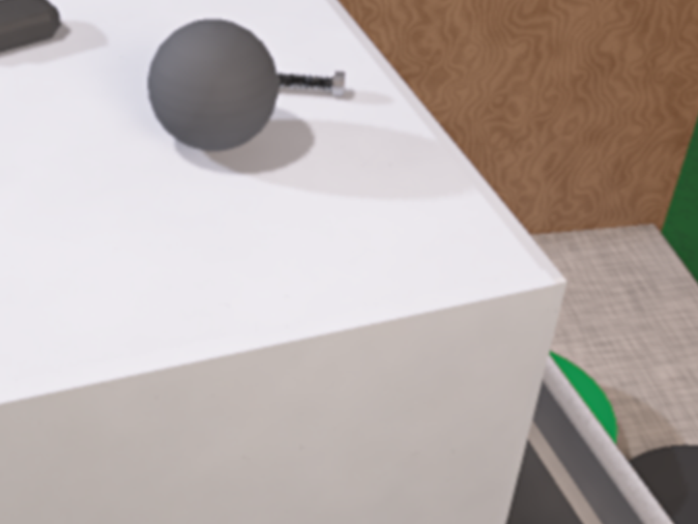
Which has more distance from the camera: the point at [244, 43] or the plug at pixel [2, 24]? plug at pixel [2, 24]
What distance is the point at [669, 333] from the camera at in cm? 104.3
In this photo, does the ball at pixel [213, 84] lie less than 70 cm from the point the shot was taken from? Yes.
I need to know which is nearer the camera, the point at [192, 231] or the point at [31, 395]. point at [31, 395]
